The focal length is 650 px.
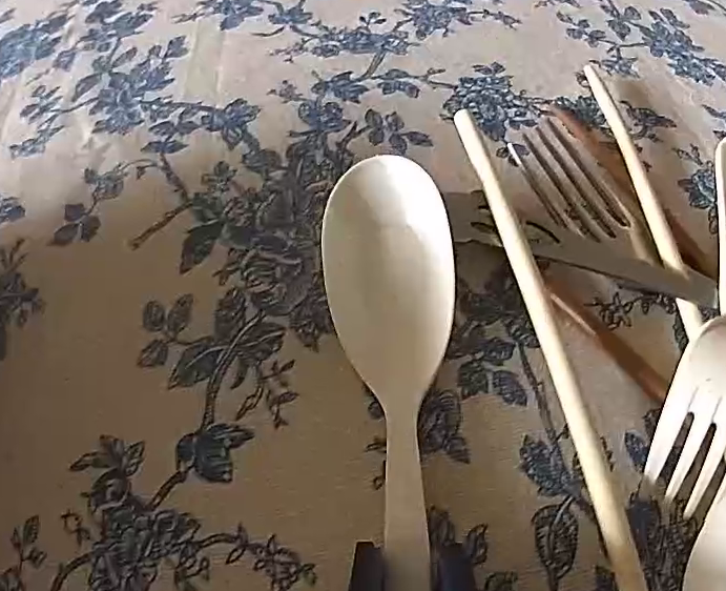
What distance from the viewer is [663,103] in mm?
222

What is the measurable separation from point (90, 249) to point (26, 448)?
65 mm

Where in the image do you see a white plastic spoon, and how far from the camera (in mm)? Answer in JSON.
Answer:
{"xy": [389, 256], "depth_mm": 159}

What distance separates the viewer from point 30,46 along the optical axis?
276mm

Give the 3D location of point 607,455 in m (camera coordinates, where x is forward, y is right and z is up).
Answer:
(0.136, 0.056, -0.035)

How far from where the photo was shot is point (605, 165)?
196mm

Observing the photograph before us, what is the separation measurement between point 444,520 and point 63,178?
0.169 metres

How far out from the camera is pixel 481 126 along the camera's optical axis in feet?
0.689

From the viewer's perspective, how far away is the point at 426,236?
0.156 m

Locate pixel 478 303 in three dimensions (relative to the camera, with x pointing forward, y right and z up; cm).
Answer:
(16.3, 2.9, -0.2)

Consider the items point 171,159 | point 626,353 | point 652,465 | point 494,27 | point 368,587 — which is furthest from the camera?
point 494,27

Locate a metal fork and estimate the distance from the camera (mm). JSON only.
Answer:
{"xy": [565, 176], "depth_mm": 194}

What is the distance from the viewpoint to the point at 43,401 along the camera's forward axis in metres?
0.152

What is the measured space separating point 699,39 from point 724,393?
0.213m

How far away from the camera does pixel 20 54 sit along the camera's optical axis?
0.273m

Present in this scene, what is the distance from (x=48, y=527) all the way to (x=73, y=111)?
16.7cm

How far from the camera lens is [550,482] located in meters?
0.133

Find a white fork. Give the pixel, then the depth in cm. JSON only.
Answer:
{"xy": [710, 404], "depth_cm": 12.4}

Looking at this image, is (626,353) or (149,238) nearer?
(626,353)

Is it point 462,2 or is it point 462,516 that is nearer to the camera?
point 462,516
